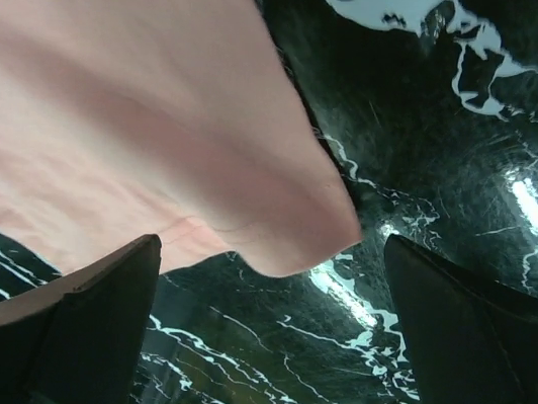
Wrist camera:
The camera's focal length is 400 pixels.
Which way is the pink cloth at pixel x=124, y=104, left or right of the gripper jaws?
Left.
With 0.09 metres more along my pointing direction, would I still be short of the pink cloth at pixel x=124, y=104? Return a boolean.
False
